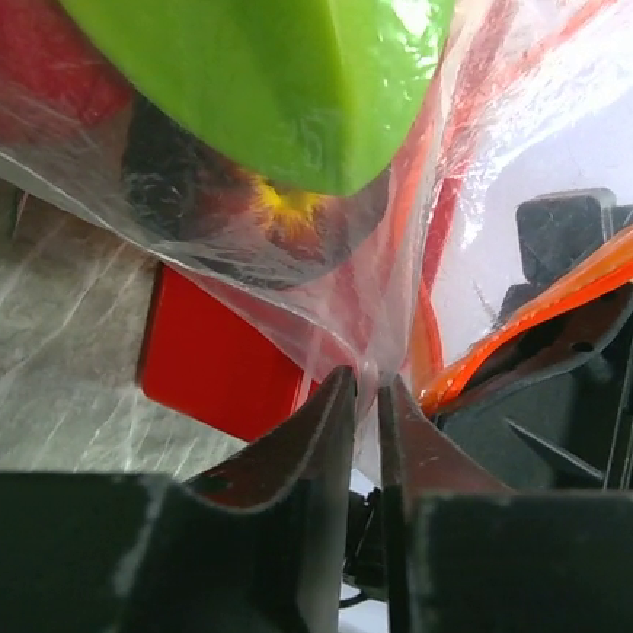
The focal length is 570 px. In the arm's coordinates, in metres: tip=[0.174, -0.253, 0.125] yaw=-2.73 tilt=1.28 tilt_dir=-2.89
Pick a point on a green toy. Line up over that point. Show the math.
Green toy: at (296, 64)
Where the gripper would land: (1, 273)
Gap right in the image ≈ 0.013 m
Gap up in the image ≈ 0.083 m
Image right, in the arm's axes = (cos(yaw), sin(yaw)) = (cos(-2.73), sin(-2.73)) = (-0.916, -0.400)
Image up, in the arm's axes = (-sin(yaw), cos(yaw)) = (0.400, -0.916)
Move = gap right * image right + gap up * image up = 0.013 * (-0.916, -0.400) + 0.083 * (0.400, -0.916) = (0.021, -0.081) m
Target = tip + move = (0.174, -0.253) + (0.021, -0.081) = (0.195, -0.334) m
Length of the move = sqrt(0.021^2 + (-0.081)^2) = 0.084 m
Already lined up (within 0.02 m)? 0.084 >= 0.02, so no
